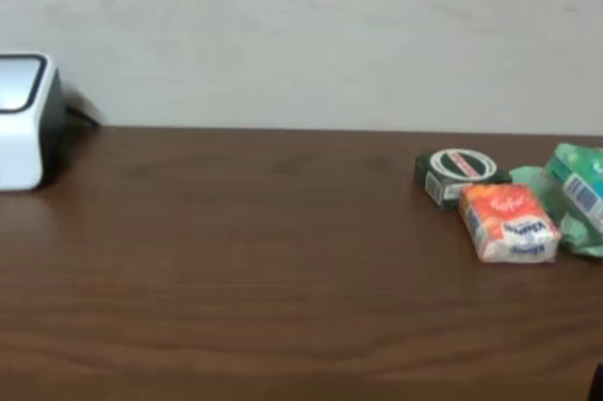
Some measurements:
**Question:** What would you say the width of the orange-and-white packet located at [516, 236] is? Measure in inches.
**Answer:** ~2.4 in

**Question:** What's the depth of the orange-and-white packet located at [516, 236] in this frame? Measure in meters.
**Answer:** ~0.407 m

